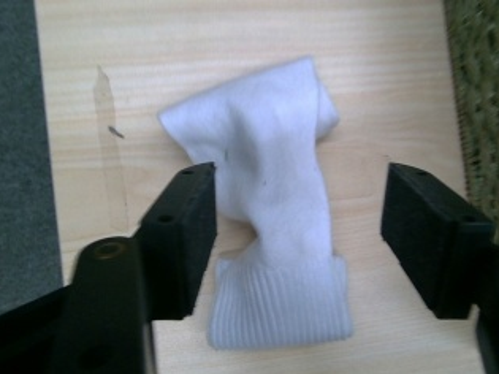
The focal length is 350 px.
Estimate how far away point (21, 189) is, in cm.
78.0
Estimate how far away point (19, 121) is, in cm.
78.6
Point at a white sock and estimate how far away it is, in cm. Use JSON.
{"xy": [249, 125], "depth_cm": 16.4}
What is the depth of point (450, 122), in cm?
20.8
